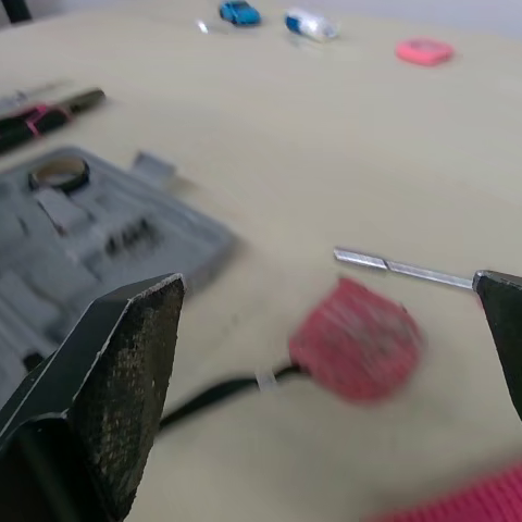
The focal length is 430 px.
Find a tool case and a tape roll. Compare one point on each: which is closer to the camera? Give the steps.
Tool case: at (22, 276), depth ≈ 24.4 cm
Tape roll: at (65, 174), depth ≈ 31.8 cm
Comparison: 24.4 < 31.8
Closer: tool case
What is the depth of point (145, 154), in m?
0.317
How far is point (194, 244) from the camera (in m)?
0.256
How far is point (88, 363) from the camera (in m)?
0.060
